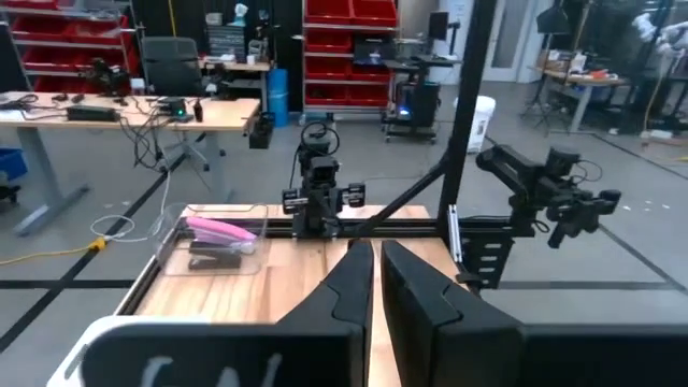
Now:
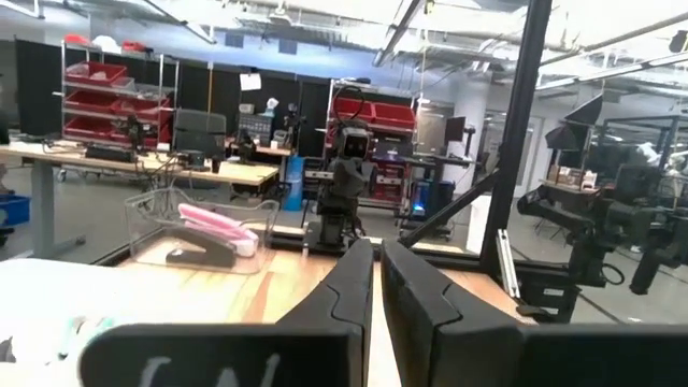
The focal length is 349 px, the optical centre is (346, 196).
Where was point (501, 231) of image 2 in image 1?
[451, 206]
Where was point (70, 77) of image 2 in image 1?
[8, 2]
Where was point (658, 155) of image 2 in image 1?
[653, 28]
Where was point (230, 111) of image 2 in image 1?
[196, 20]
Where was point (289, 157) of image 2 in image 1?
[269, 72]
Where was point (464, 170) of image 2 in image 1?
[450, 69]
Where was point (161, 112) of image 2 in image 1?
[122, 34]
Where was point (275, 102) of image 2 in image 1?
[244, 8]
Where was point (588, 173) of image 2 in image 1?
[578, 56]
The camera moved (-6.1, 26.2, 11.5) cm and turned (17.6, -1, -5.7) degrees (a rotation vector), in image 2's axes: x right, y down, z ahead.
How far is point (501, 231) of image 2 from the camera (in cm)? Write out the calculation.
Match in image 1: (451, 206)
Lens distortion: small
With the camera's turn undone = (451, 206) rotated by (-17.6, 1, 5.7) degrees = (457, 330)
Shift in y = 330 - 231 = 99 px
Pixels from centre = 330 - 196 = 134 px
Depth = (focal length · move down - pixels from centre · move ahead) / shift = (349 · 26.2 - 134 · 11.5) / 99 = (9143.8 - 1541) / 99 = 7602.8 / 99 = 76.8 cm
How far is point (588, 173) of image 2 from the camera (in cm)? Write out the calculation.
Match in image 1: (578, 56)
Lens distortion: small
With the camera's turn undone = (578, 56) rotated by (-17.6, 1, 5.7) degrees = (579, 191)
Shift in y = 191 - 173 = 18 px
Pixels from centre = 191 - 196 = -5 px
Depth = (focal length · move down - pixels from centre · move ahead) / shift = (349 · 26.2 - (-5) · 11.5) / 18 = (9143.8 - (-57.5)) / 18 = 9201.3 / 18 = 511.2 cm
